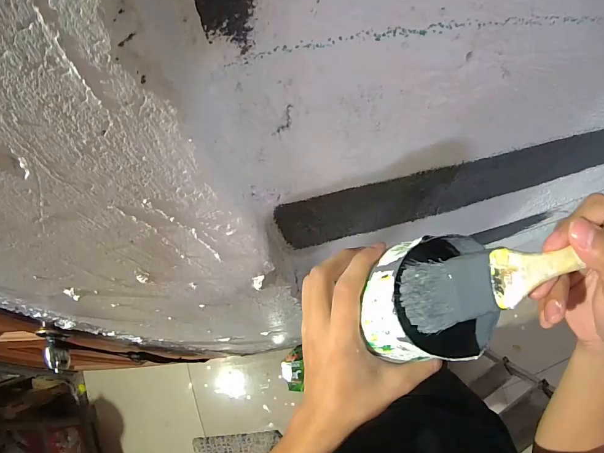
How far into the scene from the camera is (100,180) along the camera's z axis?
6.77 inches

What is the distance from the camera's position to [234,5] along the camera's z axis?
0.480 ft

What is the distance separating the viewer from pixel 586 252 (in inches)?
6.56

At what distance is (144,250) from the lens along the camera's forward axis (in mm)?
261

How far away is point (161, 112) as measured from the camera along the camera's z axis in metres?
0.142

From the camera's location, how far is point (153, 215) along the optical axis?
8.53 inches

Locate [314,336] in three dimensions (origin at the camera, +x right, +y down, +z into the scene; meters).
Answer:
(0.007, 0.083, 0.277)

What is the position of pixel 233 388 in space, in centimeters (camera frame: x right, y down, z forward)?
(-29.5, 64.3, 139.8)

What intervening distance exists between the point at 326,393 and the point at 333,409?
1.5 cm

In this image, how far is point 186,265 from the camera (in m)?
0.307

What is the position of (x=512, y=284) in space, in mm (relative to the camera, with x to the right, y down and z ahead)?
(118, 37, 191)

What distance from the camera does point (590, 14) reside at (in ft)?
0.527

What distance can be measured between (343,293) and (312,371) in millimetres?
75

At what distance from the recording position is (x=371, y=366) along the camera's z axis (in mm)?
260
